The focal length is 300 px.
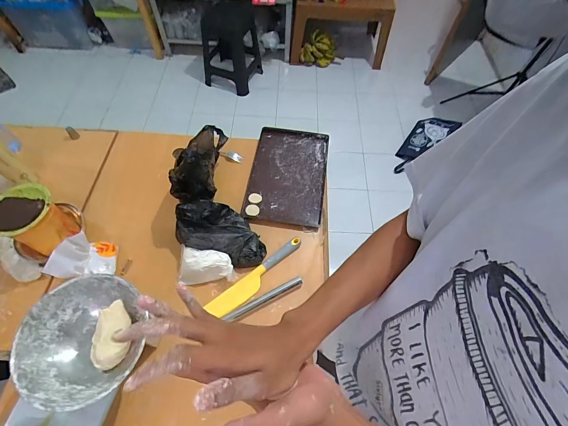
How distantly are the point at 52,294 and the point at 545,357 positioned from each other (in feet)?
2.351

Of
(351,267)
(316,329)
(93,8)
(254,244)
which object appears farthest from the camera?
(93,8)

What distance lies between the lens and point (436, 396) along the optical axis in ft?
1.004

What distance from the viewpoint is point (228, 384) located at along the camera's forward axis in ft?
0.862

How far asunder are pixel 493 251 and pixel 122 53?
2.521m

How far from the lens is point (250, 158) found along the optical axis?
3.375 feet

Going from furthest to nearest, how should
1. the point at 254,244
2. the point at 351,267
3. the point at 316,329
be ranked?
the point at 254,244 > the point at 351,267 > the point at 316,329

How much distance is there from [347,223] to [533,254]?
1.832 m

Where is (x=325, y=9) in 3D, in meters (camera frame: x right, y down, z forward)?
(0.310, -1.507, 2.243)

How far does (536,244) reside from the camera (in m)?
0.220

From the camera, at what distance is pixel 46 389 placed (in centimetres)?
51.9

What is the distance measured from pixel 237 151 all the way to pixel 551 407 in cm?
94.9

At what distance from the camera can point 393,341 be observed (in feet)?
1.241

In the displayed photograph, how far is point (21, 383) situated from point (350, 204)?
1.753m

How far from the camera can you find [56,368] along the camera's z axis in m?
0.559

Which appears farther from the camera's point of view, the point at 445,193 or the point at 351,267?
the point at 351,267

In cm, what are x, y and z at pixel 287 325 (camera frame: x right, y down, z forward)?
(0.4, 12.9, 34.6)

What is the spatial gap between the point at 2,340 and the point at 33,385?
1.054 feet

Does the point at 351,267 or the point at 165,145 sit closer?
the point at 351,267

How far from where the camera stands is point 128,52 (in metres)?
2.099

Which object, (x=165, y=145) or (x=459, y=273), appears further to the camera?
(x=165, y=145)

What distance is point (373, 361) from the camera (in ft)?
1.330

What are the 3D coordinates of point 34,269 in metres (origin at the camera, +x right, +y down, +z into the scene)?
(-0.643, 0.145, 0.779)
